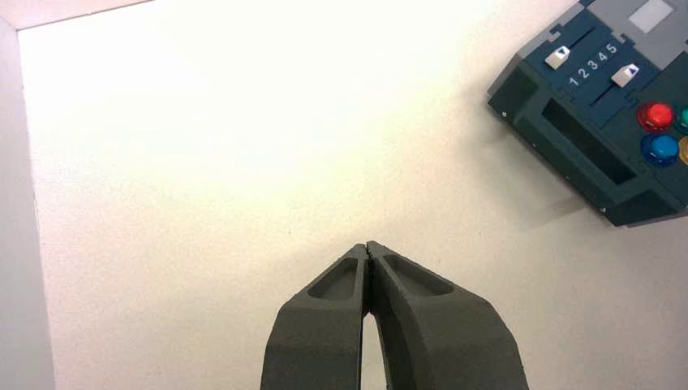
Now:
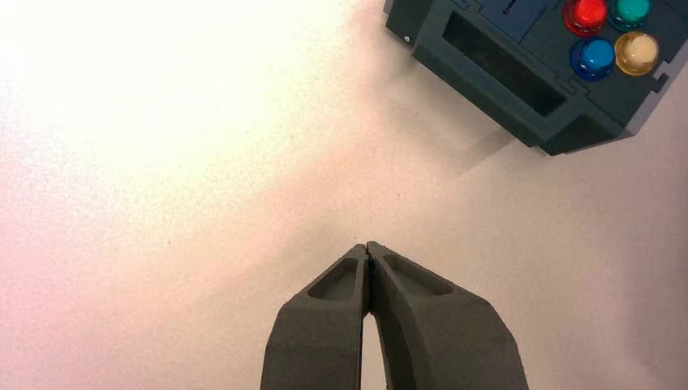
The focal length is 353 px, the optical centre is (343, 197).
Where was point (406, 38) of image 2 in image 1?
[504, 114]
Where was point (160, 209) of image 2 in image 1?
[288, 206]
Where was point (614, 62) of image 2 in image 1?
[678, 155]
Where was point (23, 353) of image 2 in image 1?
[160, 296]
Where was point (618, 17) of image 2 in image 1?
[683, 123]
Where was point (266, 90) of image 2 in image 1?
[386, 133]
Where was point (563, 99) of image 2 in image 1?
[634, 175]
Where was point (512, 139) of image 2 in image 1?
[582, 206]
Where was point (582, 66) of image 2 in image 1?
[651, 153]
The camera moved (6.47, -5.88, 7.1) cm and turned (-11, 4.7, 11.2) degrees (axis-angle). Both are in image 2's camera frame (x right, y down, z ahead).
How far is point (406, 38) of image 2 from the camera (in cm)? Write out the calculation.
In image 1: (504, 114)
Lens distortion: small
With the camera's turn undone = (504, 114) rotated by (11, -4.7, -11.2) degrees = (454, 13)
Shift in x = 454 − 406 = 48 px
Pixels from centre = 454 − 343 = 111 px
Depth = (focal length × move right − pixels from centre × move ahead) ÷ shift = (353 × 6.47 − 111 × 7.1) ÷ 48 = (2283.91 − 788.1) ÷ 48 = 1495.81 ÷ 48 = 31.2 cm
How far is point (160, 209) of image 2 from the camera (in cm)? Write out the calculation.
In image 1: (288, 206)
Lens distortion: small
With the camera's turn undone = (288, 206) rotated by (11, -4.7, -11.2) degrees = (253, 151)
Shift in x = 253 − 160 = 93 px
Pixels from centre = 253 − 343 = -90 px
Depth = (focal length × move right − pixels from centre × move ahead) ÷ shift = (353 × 6.47 − (-90) × 7.1) ÷ 93 = (2283.91 − (-639)) ÷ 93 = 2922.91 ÷ 93 = 31.4 cm
